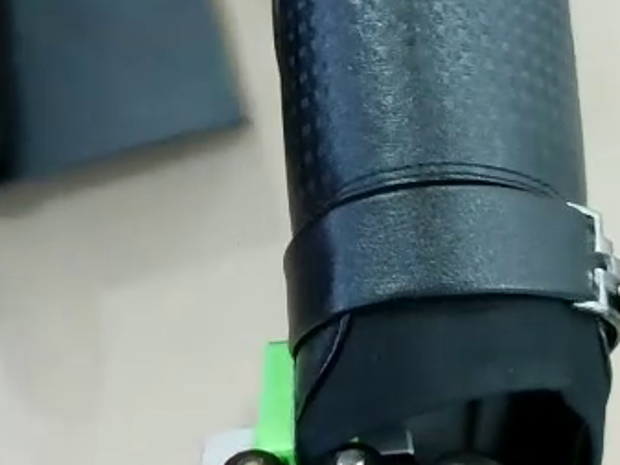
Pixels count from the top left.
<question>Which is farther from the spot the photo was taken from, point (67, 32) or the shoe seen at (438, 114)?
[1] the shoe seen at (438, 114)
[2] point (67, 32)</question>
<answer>[2]</answer>
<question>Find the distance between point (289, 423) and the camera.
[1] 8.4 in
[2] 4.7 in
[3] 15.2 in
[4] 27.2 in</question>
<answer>[2]</answer>
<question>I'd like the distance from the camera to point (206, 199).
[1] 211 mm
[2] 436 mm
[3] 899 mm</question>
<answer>[2]</answer>
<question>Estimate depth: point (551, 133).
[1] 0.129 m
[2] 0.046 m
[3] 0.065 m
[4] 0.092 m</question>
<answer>[1]</answer>
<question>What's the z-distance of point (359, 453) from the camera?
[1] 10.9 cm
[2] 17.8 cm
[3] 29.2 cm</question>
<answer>[1]</answer>
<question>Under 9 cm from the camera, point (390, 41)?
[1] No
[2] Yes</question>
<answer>[1]</answer>
